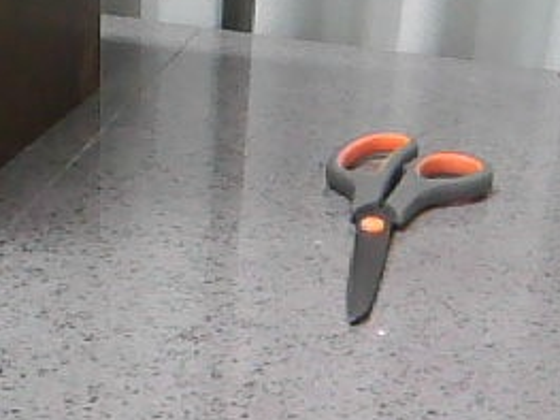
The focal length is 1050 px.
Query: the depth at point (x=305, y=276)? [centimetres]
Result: Approximately 40.2cm.
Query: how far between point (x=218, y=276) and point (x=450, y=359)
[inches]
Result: ~3.8in
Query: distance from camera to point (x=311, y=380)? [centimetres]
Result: Looks like 32.8cm.
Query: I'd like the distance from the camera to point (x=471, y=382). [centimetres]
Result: Somewhere near 33.4cm.
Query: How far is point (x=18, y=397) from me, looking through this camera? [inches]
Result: Depth: 12.1in.
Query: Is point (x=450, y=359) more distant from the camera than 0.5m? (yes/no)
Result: No
